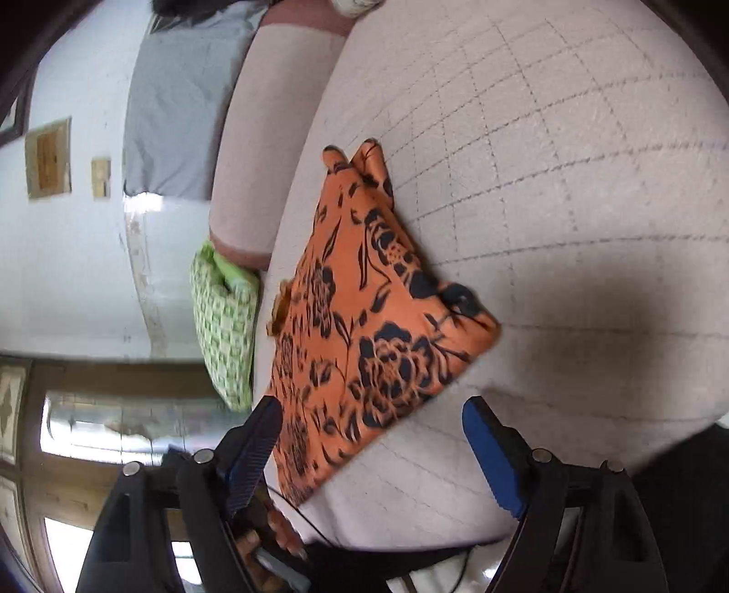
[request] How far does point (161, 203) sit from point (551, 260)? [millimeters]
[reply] 1213
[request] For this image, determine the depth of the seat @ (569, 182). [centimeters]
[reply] 8.6
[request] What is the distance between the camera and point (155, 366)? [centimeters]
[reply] 129.4
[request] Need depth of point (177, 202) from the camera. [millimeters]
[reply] 841
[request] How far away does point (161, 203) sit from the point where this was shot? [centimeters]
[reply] 81.6
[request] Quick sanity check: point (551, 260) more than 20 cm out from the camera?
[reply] No
